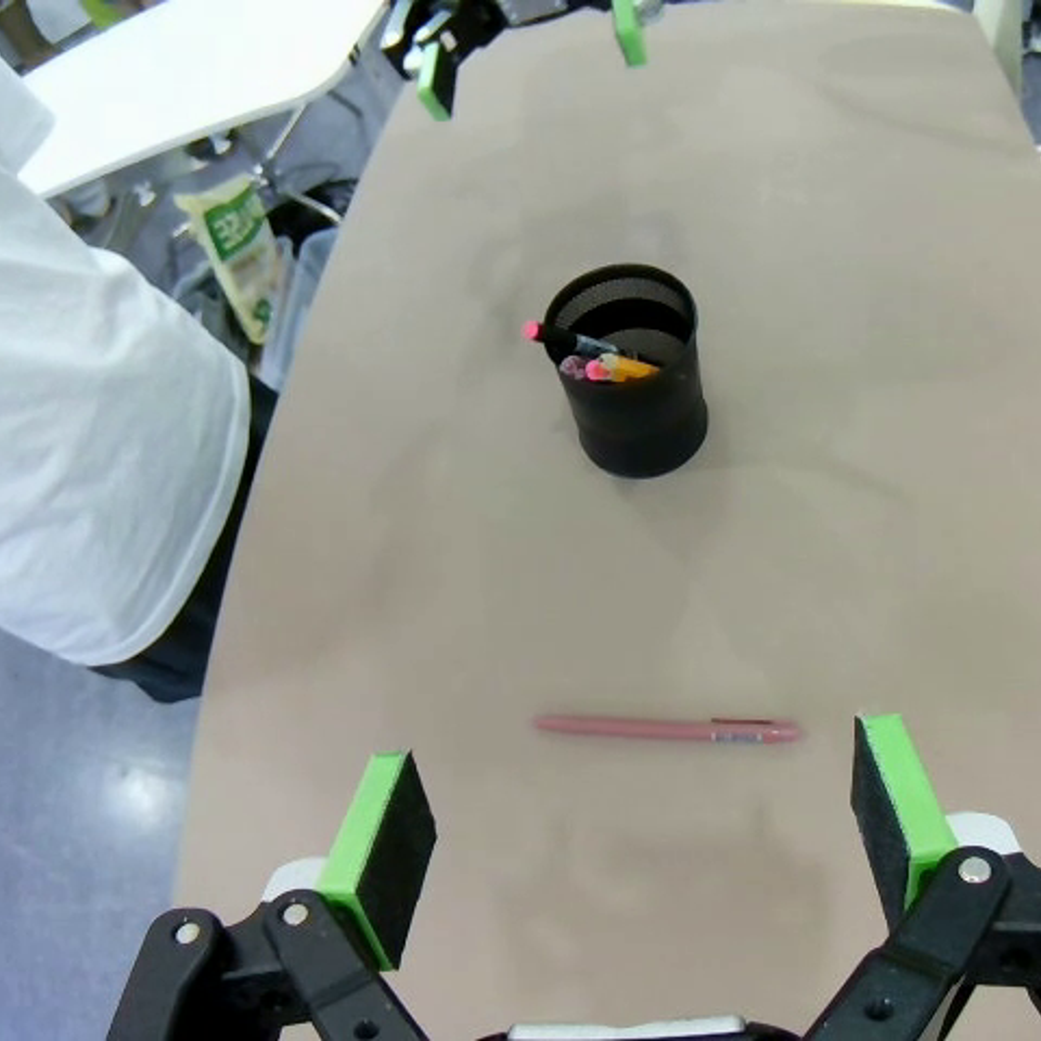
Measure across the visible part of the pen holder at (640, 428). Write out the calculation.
True span ≈ 12.5 cm
Edges: (608, 266), (659, 472)
Apparent span = √((659 - 608)² + (472 - 266)²) = 212 px
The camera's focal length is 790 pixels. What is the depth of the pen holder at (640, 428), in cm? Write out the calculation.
Depth = focal length × true span / apparent span = 790 × 12.5 / 212 = 46.6 cm
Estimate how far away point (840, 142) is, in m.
0.578
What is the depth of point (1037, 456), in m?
0.445
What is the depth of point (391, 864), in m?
0.123
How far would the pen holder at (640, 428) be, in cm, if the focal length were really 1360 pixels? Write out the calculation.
Depth = focal length × true span / apparent span = 1360 × 12.5 / 212 = 80.2 cm
